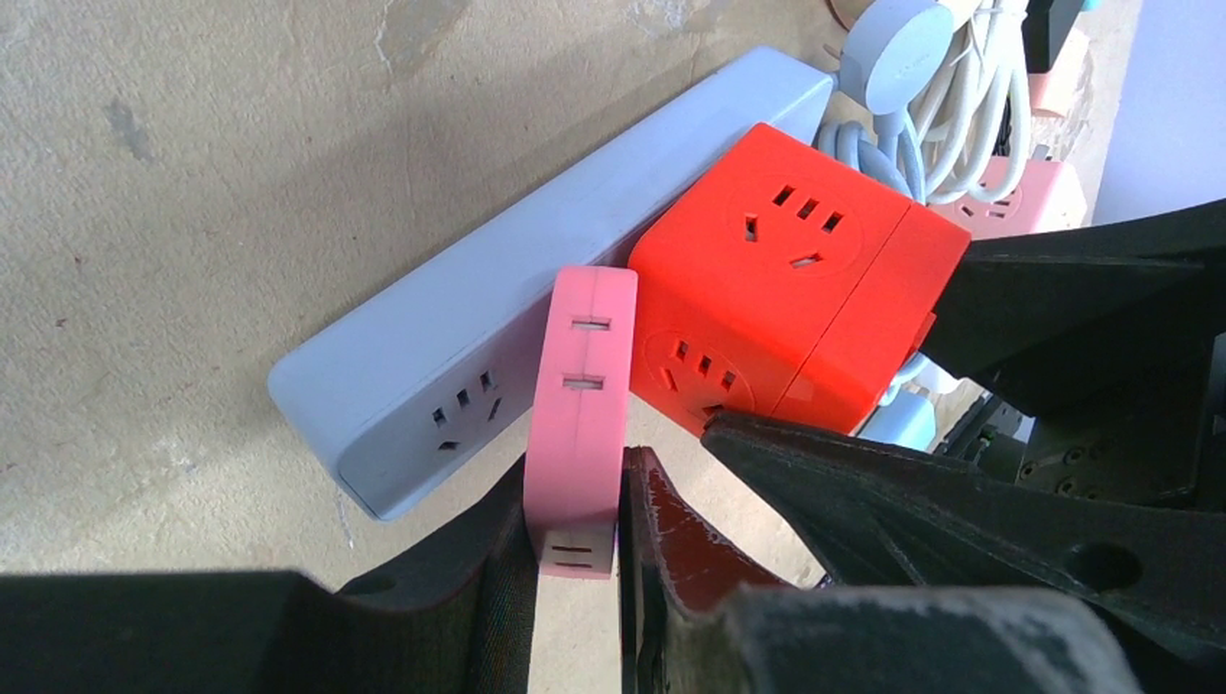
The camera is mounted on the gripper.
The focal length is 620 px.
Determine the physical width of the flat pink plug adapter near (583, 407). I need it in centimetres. That'd be about 1.6 cm.
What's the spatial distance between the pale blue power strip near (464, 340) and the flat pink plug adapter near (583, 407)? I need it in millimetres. Somewhere around 32 mm.
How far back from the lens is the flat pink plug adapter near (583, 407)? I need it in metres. Approximately 0.107 m.
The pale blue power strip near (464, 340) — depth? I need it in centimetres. Somewhere near 12.4 cm.
